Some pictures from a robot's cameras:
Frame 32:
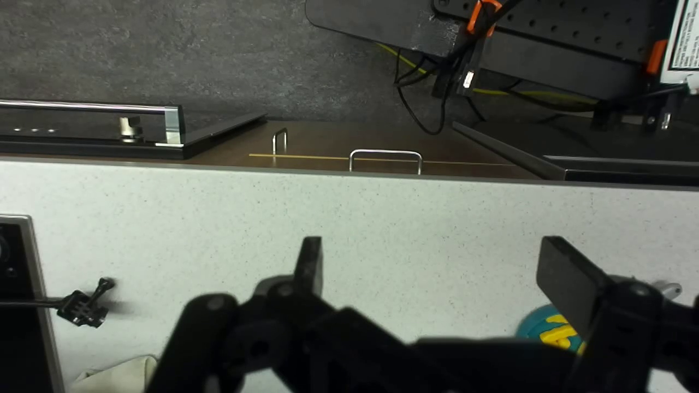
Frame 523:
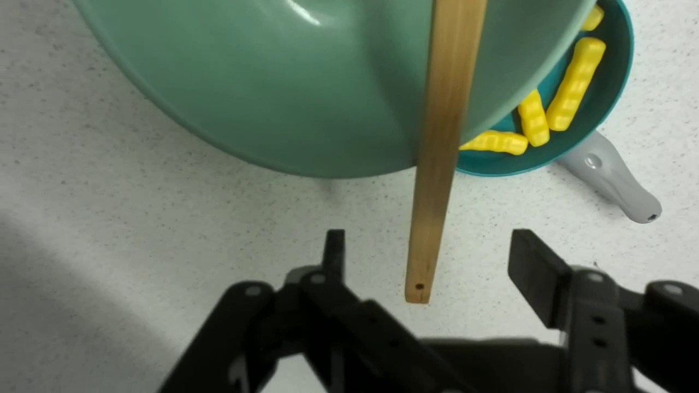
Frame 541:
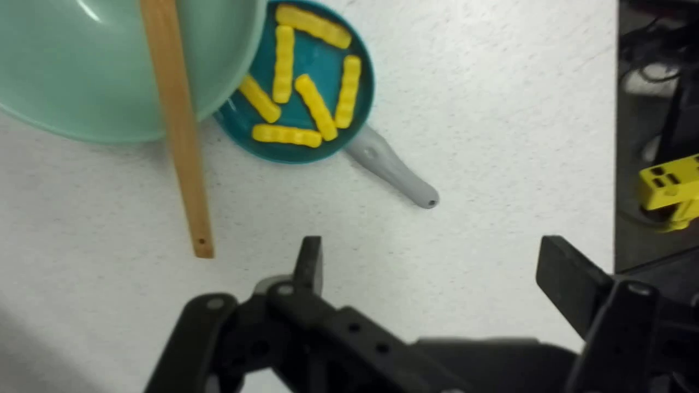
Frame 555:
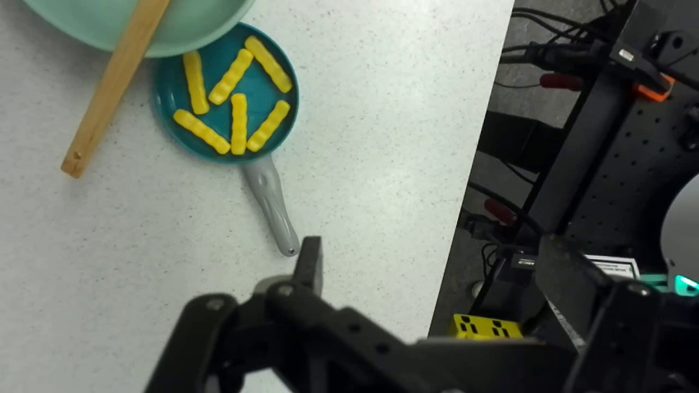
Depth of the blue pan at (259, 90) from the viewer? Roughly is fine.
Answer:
0.35m
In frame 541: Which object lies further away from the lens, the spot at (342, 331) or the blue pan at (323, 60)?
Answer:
the blue pan at (323, 60)
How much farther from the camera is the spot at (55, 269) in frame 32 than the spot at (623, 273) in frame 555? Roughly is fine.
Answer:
0.09m
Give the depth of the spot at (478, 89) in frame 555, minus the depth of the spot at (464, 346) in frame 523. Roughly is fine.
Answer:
0.29m
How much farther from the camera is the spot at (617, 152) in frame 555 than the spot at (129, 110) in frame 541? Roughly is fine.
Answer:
0.20m
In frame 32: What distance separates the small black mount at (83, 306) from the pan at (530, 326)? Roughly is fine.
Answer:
0.57m
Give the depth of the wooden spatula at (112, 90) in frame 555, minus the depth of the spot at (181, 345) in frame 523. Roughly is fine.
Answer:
-0.14m
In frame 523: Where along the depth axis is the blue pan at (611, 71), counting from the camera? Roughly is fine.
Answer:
0.22m
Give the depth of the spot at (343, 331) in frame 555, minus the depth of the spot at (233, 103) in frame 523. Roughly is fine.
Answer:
-0.08m
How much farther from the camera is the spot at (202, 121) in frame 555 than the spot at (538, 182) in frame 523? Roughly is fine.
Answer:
0.07m
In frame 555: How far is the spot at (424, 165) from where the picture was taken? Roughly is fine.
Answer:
0.40m
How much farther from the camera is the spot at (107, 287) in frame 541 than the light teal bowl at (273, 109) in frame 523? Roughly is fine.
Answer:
0.20m
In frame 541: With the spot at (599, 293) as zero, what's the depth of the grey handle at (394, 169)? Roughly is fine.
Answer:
0.20m
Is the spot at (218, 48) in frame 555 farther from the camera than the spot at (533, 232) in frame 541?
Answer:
no
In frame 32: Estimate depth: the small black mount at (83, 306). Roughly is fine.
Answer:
0.51m
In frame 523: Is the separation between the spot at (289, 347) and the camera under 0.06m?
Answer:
no
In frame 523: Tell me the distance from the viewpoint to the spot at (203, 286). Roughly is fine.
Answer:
0.34m
